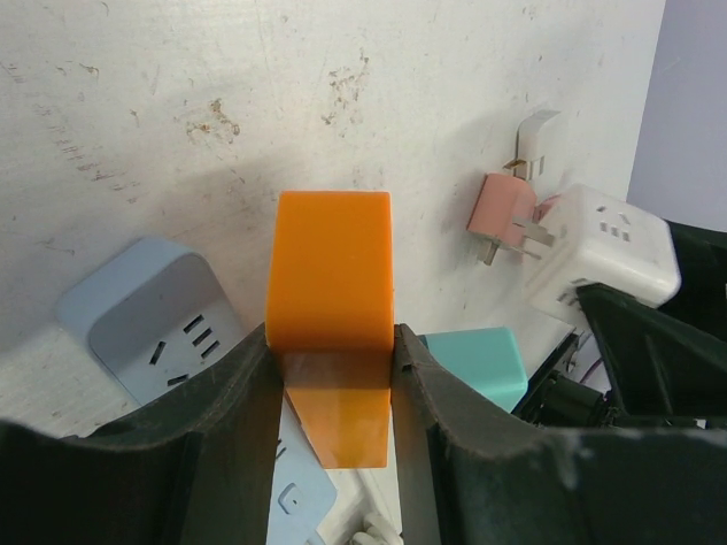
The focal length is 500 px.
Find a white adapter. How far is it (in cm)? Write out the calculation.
Location: (611, 248)
Edges: (552, 243), (672, 296)
Size in the image = √((672 - 552)² + (296 - 243)²) = 131 px
Physical size ≈ 6.2 cm
Distance = focal length × physical size / size in the image = 500 × 6.2 / 131 = 23.7 cm
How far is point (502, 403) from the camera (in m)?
0.171
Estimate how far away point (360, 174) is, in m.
0.242
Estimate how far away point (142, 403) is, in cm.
15.5
